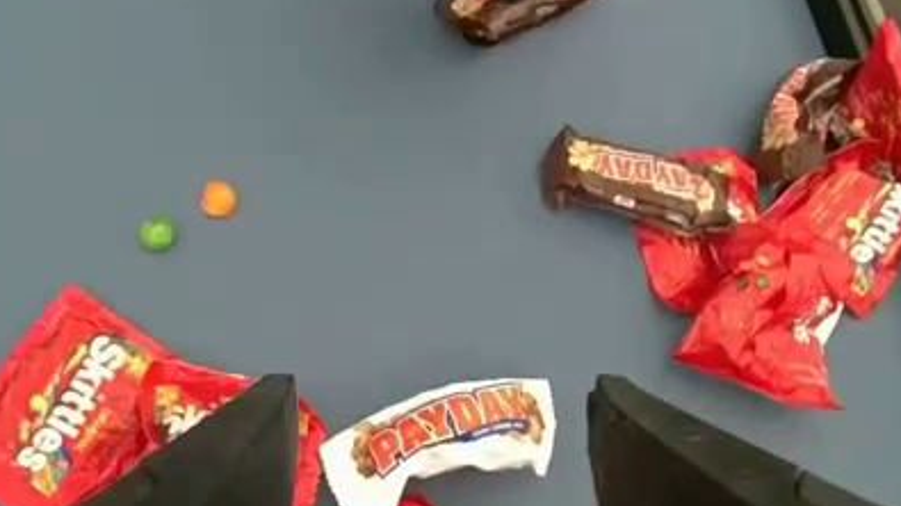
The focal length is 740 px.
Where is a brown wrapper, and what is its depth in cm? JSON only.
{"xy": [806, 128], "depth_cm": 37.1}
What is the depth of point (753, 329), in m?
0.329
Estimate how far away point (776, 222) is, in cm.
36.0
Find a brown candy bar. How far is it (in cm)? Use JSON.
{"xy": [637, 183], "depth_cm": 34.7}
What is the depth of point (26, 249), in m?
0.312
